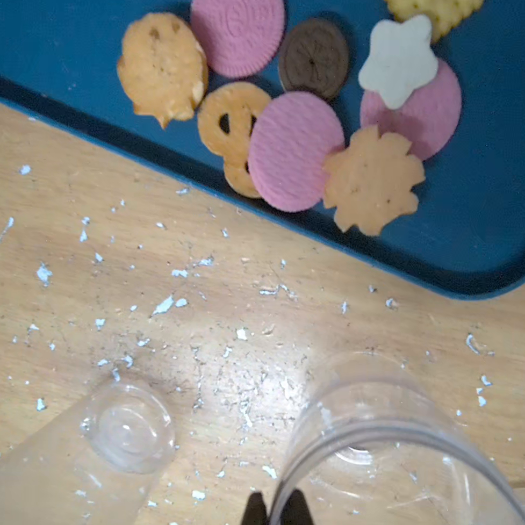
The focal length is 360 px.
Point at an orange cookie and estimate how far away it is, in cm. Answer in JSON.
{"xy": [160, 67], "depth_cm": 16.0}
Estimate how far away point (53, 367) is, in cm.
21.9
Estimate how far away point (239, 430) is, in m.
0.21
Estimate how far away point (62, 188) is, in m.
0.20
